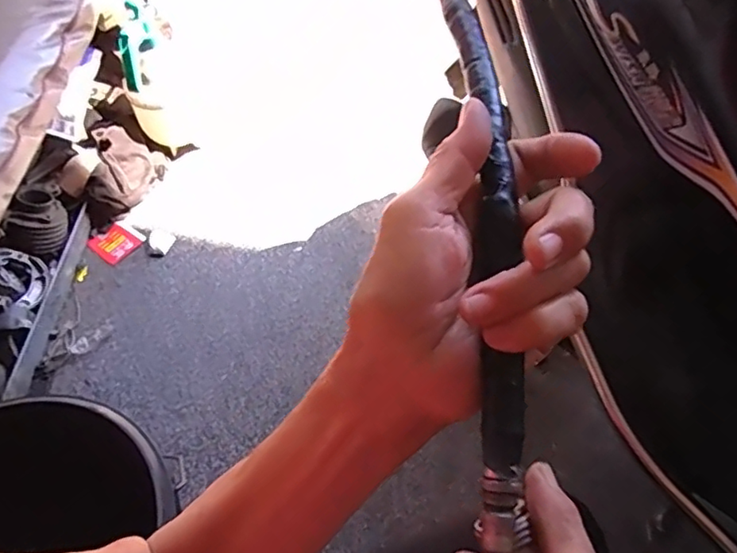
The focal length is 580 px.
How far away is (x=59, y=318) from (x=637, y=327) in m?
0.945

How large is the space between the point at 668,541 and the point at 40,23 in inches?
48.59

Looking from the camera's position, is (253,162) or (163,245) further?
(253,162)

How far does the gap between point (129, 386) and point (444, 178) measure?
2.888ft

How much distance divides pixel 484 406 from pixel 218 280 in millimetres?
935

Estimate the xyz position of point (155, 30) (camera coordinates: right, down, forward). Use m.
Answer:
(-0.406, -0.469, 1.128)

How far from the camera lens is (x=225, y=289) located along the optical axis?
1085 mm

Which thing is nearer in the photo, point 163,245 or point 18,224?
point 18,224

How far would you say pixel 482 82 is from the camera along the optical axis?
0.264 m

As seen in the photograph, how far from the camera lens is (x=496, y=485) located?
0.212 meters

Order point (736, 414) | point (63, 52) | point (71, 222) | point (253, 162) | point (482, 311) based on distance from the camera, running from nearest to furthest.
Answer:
1. point (482, 311)
2. point (736, 414)
3. point (63, 52)
4. point (71, 222)
5. point (253, 162)

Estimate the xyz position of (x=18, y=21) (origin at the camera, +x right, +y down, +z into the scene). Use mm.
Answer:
(-569, -416, 970)

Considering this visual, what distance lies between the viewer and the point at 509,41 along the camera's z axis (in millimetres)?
630

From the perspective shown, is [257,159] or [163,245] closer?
[163,245]

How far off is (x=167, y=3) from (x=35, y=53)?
0.502m

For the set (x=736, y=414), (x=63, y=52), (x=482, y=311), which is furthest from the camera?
(x=63, y=52)

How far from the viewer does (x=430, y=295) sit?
0.714 ft

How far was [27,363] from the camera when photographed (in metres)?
0.965

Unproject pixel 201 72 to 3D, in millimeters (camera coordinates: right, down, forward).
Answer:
(-389, -474, 1374)

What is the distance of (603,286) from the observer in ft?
1.836

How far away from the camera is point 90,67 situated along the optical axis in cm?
119.2

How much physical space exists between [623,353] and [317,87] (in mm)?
1400

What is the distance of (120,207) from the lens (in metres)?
1.173
